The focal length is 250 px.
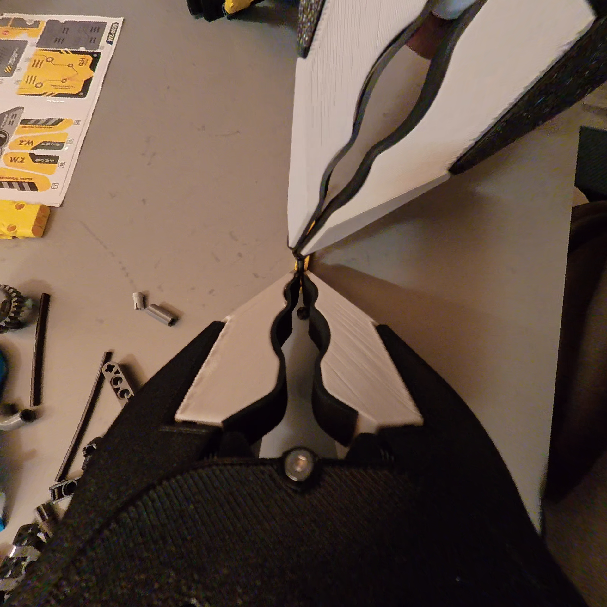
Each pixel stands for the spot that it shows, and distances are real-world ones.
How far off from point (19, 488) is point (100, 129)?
23.3 cm

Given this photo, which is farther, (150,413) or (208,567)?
(150,413)

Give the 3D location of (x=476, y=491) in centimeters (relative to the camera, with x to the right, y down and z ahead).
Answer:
(3.5, 3.8, 5.2)

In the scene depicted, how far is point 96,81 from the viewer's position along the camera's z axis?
0.204 metres

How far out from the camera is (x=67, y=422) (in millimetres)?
138

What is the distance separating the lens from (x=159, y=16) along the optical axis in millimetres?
224

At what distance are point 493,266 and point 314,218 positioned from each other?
0.438 ft

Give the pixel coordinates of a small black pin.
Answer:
(301,312)

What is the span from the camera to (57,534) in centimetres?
4.5

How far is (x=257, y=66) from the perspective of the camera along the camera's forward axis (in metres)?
0.210

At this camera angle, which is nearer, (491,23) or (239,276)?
(491,23)

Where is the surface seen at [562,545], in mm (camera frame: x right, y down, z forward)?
(118, 110, 116)

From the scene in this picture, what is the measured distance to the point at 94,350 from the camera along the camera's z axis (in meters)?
0.149

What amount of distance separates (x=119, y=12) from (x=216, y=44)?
96 millimetres

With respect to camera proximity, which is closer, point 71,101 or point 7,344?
point 7,344

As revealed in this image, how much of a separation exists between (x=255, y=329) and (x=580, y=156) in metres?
0.415

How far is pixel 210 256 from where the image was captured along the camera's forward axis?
0.543 feet

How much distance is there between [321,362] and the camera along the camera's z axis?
8.1cm
